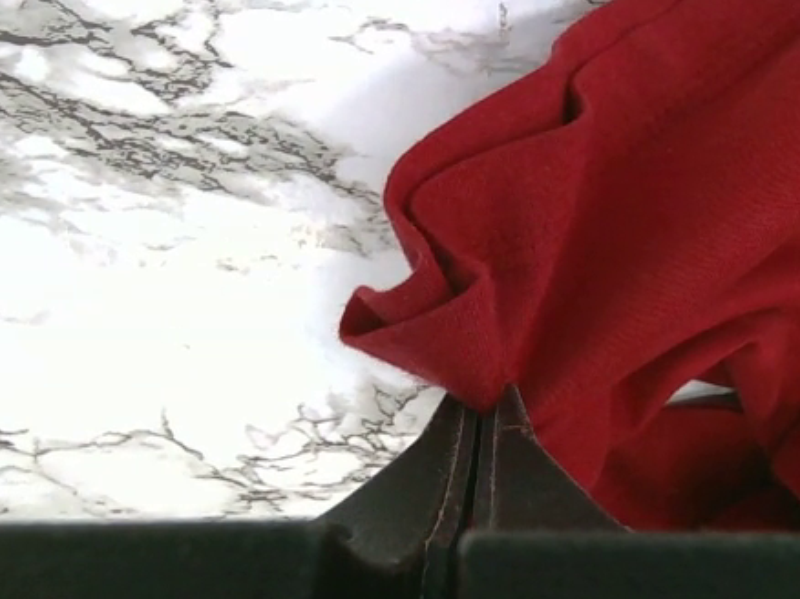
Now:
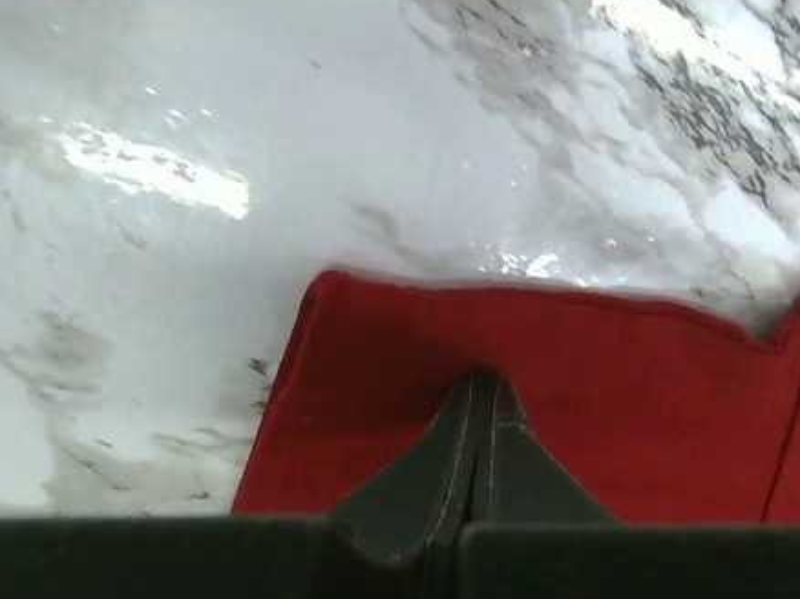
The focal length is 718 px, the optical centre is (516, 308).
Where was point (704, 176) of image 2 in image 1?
[168, 193]
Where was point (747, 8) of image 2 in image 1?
[109, 78]
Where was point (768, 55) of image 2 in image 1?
[149, 100]
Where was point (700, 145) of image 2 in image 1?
[149, 175]
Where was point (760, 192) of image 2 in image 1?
[217, 186]
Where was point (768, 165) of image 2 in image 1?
[207, 167]
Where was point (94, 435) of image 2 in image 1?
out of view
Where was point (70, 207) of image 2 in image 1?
out of view
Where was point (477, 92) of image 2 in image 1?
out of view
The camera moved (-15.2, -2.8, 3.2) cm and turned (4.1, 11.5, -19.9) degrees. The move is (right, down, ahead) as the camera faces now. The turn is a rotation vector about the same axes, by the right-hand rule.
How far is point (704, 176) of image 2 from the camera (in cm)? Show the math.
In image 1: (168, 193)
Lens distortion: small
Corrected for the turn = (168, 193) rotated by (-4.1, -11.5, 19.9) degrees = (40, 84)
Parallax in x = 40 − 704 = -664 px
Pixels from centre = 40 − 516 = -476 px
Depth = (focal length × move right − pixels from centre × move ahead) ÷ parallax = (718 × (-15.2) − (-476) × 3.2) ÷ (-664) = (-10913.6 − (-1523.2)) ÷ (-664) = -9390.4 ÷ (-664) = 14.1 cm
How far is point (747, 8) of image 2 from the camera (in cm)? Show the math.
In image 1: (109, 78)
Lens distortion: small
Corrected for the turn = (109, 78) rotated by (-4.1, -11.5, 19.9) degrees = (23, -57)
Parallax in x = 23 − 747 = -724 px
Pixels from centre = 23 − 516 = -493 px
Depth = (focal length × move right − pixels from centre × move ahead) ÷ parallax = (718 × (-15.2) − (-493) × 3.2) ÷ (-724) = (-10913.6 − (-1577.6)) ÷ (-724) = -9336 ÷ (-724) = 12.9 cm
